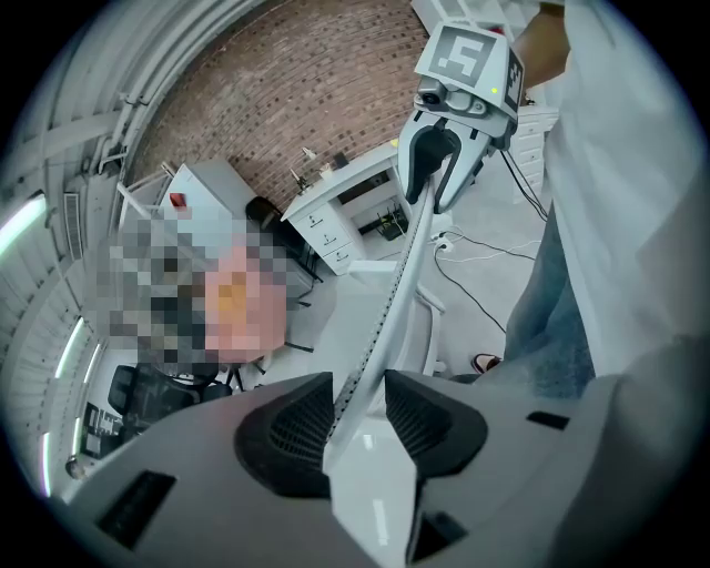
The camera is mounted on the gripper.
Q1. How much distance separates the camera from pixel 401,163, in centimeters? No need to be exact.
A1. 17 cm

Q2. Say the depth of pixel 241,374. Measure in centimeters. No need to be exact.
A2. 145 cm

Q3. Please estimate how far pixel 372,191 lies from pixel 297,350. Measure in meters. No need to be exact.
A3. 1.58 m

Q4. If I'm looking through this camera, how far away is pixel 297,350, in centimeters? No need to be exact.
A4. 132 cm

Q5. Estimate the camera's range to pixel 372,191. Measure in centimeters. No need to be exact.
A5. 145 cm

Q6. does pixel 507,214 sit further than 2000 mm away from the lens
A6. no

